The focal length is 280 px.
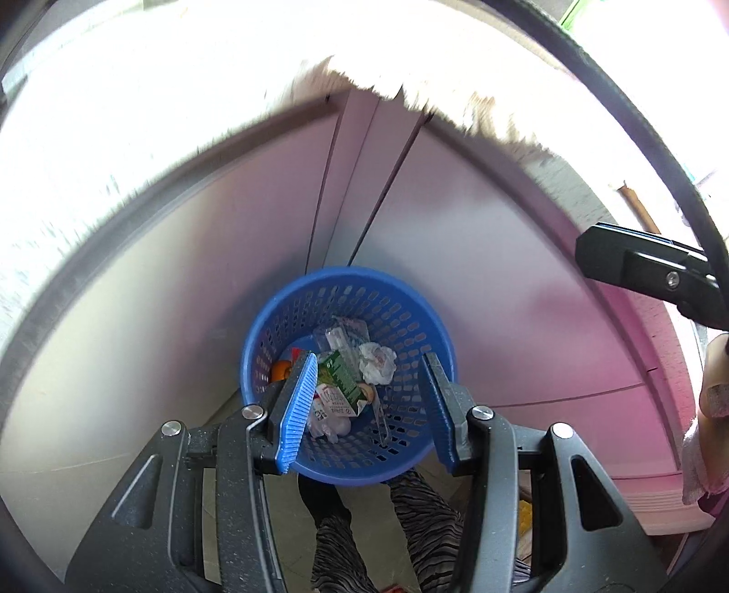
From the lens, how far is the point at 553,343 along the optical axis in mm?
260

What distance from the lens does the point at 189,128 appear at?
8.3cm

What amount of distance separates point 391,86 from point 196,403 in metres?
0.469

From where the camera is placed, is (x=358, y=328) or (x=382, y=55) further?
(x=358, y=328)

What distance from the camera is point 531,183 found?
0.181m

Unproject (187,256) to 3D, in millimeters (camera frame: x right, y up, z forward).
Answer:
(-122, 22, 164)

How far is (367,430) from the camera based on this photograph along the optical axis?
39.8cm

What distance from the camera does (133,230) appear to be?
107 mm

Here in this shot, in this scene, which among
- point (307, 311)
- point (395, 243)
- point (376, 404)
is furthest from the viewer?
point (376, 404)

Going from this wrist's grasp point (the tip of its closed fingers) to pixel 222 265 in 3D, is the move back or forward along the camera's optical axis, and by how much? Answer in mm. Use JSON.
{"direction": "forward", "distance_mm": 83}

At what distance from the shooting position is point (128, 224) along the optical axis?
0.330ft

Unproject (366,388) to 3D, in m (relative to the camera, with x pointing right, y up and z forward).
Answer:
(0.002, -0.162, 0.433)

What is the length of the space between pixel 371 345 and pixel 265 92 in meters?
0.404

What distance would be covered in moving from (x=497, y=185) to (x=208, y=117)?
0.690 feet

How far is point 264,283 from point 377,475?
0.837 feet

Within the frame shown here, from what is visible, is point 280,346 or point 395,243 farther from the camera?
point 280,346

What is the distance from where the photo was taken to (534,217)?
0.645 ft

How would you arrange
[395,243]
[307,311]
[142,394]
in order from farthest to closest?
1. [307,311]
2. [395,243]
3. [142,394]

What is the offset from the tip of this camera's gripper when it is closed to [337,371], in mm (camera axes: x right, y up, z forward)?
(-43, -94, 287)

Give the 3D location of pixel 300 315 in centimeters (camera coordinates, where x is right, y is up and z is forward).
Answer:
(-9.0, -3.8, 38.3)

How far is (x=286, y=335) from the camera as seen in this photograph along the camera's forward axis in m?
0.408

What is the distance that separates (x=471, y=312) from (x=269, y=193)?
0.855 ft

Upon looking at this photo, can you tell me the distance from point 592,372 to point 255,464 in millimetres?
348

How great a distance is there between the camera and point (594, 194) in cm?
12.7

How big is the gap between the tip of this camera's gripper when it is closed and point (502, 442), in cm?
8.0

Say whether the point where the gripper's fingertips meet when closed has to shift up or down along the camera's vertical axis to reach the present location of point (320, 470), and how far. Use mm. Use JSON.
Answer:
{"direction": "down", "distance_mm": 154}

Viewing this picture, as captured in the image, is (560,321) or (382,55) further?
(560,321)
